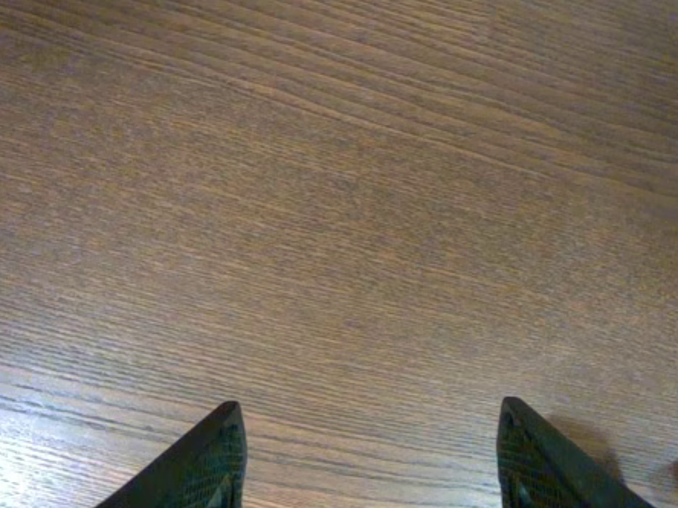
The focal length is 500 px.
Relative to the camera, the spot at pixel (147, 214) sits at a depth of 22.7 centimetres.
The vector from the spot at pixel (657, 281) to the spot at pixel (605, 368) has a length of 4.7 centimetres.
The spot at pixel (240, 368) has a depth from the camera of 22.8 centimetres.
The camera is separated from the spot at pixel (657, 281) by 21.6 centimetres.
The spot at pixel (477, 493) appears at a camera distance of 22.5 centimetres.
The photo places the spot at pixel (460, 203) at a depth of 21.9 centimetres.
